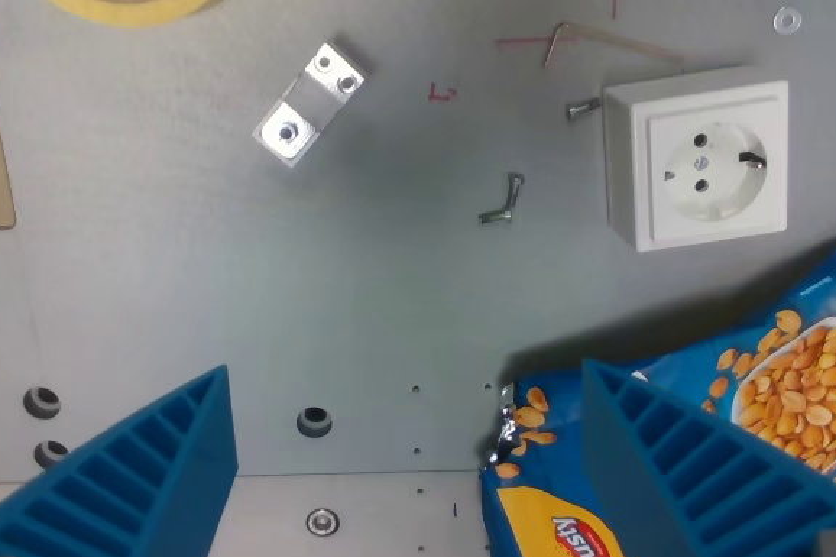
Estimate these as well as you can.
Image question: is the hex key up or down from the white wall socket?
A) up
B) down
A)

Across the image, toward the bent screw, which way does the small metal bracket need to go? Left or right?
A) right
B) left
A)

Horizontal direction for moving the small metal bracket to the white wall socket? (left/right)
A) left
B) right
B)

